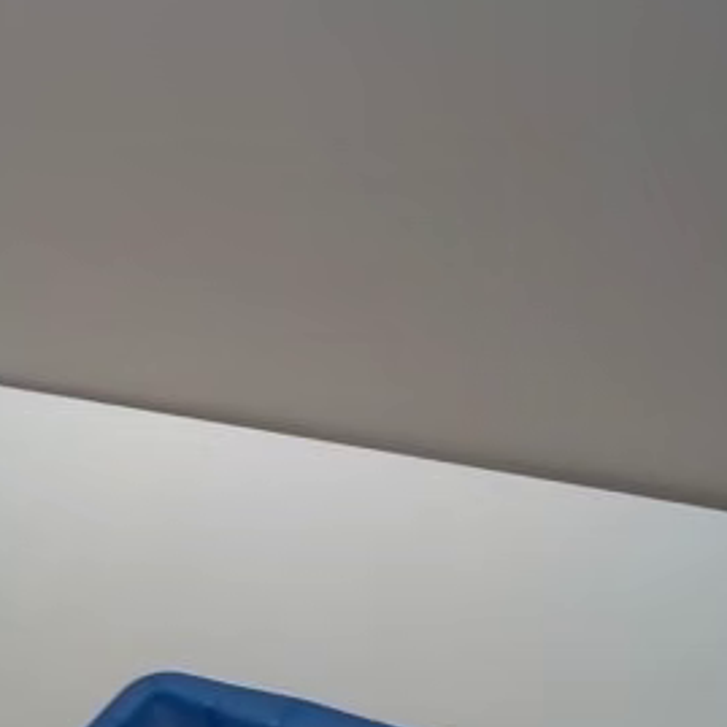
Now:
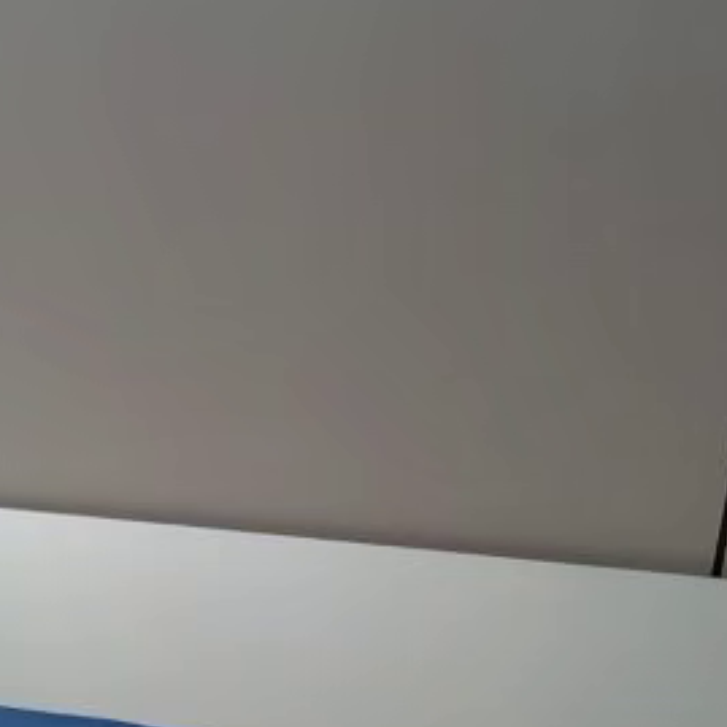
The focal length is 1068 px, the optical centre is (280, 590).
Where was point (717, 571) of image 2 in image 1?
out of view
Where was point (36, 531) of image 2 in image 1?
[403, 478]
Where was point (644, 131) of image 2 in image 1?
out of view
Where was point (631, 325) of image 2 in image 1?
out of view
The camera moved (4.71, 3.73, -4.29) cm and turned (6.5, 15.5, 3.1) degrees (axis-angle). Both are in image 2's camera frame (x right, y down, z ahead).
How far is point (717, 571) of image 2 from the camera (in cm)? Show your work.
In image 1: out of view, so can't triangulate
Depth ≈ 51.9 cm
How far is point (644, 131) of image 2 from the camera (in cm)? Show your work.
In image 1: out of view, so can't triangulate
Depth ≈ 43.0 cm
